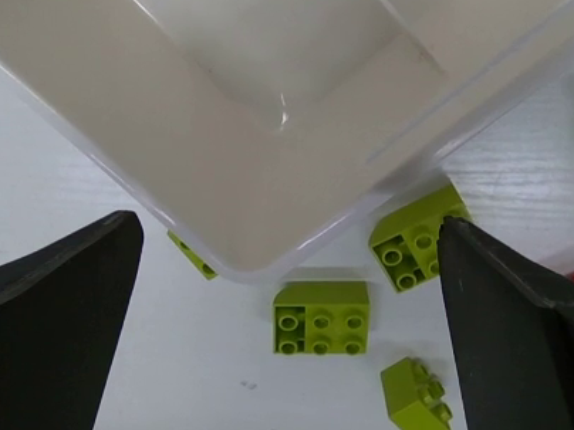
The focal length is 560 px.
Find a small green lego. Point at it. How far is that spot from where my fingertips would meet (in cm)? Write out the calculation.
Where the fingertips would meet: at (282, 228), depth ≈ 14.9 cm
Small green lego: at (320, 315), depth ≈ 26.7 cm
Forward = object depth - fingertip depth = 26.7 - 14.9 = 11.8 cm
Right of the fingertips ≈ 1.3 cm
Down from the fingertips ≈ 5.5 cm
Straight-line distance = √(forward² + right² + down²) = √(11.8² + 1.3² + 5.5²) = 13.1 cm
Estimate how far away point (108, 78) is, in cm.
17.9
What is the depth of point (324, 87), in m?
0.24
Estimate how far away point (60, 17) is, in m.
0.18
